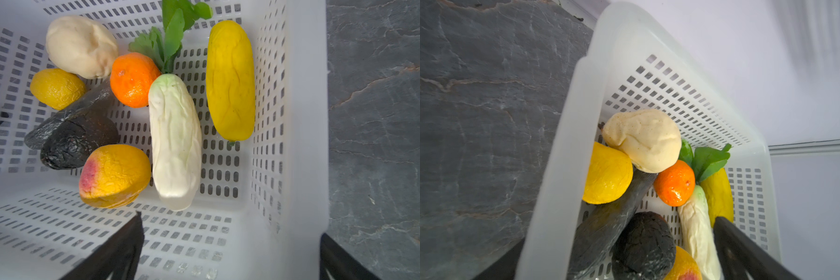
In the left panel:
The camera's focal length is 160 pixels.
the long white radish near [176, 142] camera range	156 mm
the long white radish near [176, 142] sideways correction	Left 40 mm
